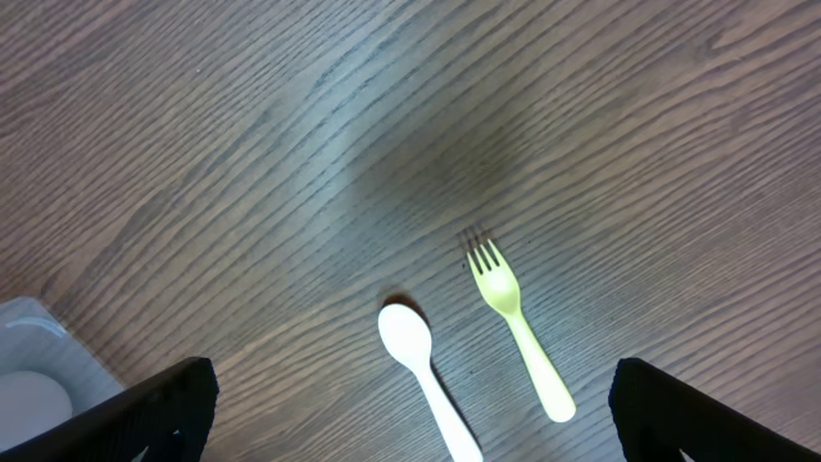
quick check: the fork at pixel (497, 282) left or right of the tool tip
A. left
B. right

B

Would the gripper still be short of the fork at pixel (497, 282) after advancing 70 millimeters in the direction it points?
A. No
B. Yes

B

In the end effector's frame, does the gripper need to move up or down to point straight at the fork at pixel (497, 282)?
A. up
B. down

B

